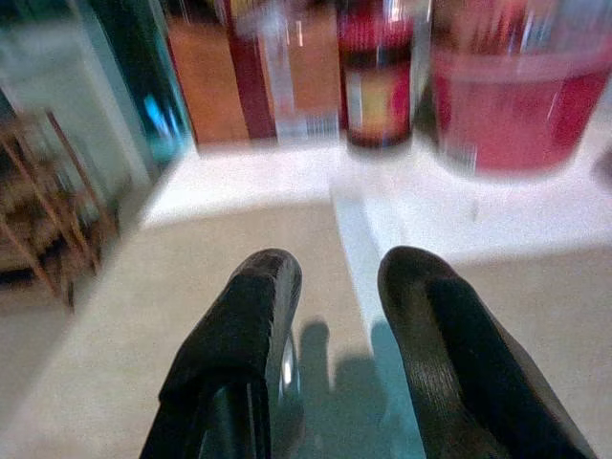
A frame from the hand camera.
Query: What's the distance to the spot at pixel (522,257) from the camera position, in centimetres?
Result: It's 22.2 centimetres away.
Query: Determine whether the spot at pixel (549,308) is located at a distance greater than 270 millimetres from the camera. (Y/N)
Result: N
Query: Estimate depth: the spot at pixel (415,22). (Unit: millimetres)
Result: 323 millimetres, roughly.
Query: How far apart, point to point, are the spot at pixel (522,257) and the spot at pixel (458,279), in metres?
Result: I'd say 0.170 metres.
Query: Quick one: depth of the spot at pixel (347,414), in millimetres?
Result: It's roughly 164 millimetres from the lens.
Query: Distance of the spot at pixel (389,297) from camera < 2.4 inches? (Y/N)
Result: N
